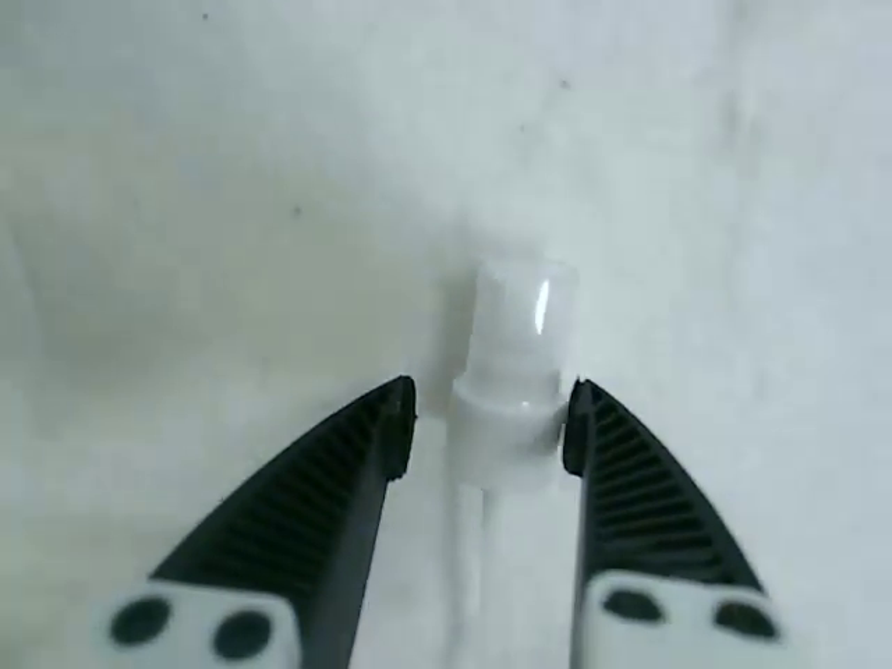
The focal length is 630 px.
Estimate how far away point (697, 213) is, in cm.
13.7
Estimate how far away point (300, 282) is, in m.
0.138
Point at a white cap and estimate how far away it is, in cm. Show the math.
Location: (506, 414)
Endpoints: (466, 369), (559, 379)
Size in pixels = √((559 − 466)² + (379 − 369)²) = 94 px
True size ≈ 1.9 cm
Distance = focal length × true size / size in pixels = 630 × 1.9 / 94 = 12.7 cm
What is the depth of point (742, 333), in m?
0.147
